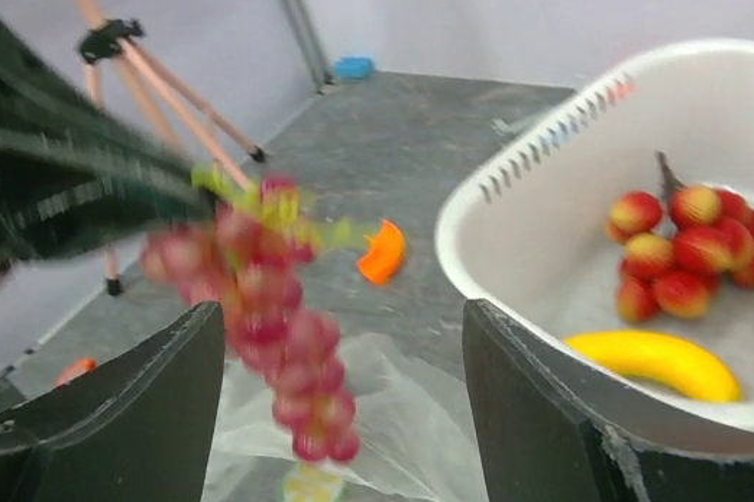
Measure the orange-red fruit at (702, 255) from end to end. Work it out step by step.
True size ≈ 3.5 cm
Edges: (702, 227), (702, 274)
Size in the image = 274 - 227 = 47 px
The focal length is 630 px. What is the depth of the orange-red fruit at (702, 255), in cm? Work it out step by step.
Distance = focal length · true size / size in the image = 630 · 3.5 / 47 = 46.9 cm
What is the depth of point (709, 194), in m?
0.486
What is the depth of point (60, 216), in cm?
23.0
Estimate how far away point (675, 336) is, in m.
0.466
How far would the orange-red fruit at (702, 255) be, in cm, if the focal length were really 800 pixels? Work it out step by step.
Distance = focal length · true size / size in the image = 800 · 3.5 / 47 = 59.6 cm
